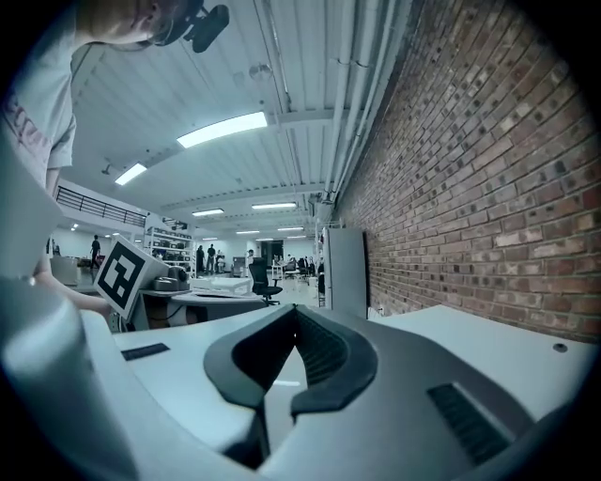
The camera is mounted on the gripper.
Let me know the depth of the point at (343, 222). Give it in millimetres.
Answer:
Maybe 3253 millimetres.
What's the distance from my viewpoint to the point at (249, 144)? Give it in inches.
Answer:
79.6 inches from the camera.
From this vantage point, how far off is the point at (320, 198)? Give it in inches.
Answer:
Roughly 148.8 inches.
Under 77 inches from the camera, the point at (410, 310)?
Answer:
Yes.
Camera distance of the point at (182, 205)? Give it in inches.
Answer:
Maybe 145.6 inches.
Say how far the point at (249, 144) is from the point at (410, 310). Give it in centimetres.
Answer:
294.6 centimetres
